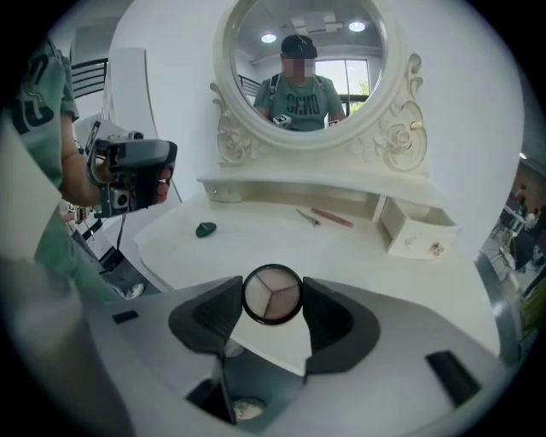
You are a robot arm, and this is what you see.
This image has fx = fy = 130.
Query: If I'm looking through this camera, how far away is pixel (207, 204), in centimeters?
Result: 44.6 cm.
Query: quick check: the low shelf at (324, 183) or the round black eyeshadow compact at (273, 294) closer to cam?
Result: The round black eyeshadow compact.
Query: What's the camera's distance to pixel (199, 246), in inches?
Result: 10.8 in.
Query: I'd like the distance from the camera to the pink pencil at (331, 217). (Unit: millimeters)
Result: 297 mm.
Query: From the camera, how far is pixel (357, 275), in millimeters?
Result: 176 mm.
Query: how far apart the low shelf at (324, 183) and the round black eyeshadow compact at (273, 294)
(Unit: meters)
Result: 0.243 m.
